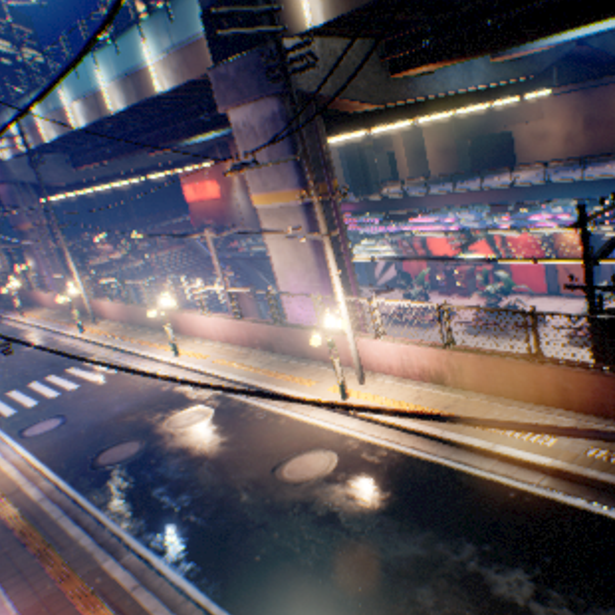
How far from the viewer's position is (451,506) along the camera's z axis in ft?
36.2

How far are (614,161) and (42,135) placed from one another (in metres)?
41.7

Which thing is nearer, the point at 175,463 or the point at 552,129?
the point at 175,463

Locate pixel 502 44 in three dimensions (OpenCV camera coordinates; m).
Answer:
(5.57, -7.32, 17.70)

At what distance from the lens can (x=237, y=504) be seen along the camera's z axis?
43.6 ft

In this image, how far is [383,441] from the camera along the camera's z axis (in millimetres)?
14186

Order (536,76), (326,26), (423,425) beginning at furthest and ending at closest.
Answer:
(536,76) → (326,26) → (423,425)

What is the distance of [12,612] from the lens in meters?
11.5

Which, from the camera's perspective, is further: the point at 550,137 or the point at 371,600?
the point at 550,137

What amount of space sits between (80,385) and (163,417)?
6909 millimetres

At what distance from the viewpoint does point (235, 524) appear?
12553 mm

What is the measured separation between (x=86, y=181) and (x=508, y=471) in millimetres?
43029

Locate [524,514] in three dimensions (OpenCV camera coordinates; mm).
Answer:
(3736, 3559, 10217)

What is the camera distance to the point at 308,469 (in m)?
13.9

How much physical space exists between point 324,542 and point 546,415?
17.8 feet

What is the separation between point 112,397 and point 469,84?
1702 centimetres

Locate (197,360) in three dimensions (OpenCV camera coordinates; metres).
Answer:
(-3.77, 1.97, 23.59)

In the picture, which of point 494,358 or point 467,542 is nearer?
point 467,542

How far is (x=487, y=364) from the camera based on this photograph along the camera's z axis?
46.5 feet

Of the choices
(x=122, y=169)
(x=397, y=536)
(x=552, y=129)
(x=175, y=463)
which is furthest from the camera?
(x=552, y=129)

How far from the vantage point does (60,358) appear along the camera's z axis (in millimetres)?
30089

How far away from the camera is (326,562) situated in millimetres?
10568

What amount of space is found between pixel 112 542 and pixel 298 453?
4.24 meters
